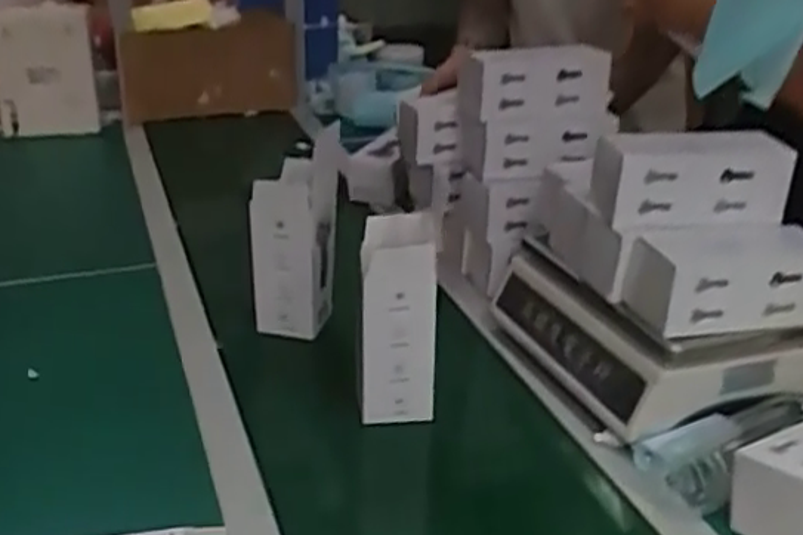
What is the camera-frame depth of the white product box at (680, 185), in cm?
90.3
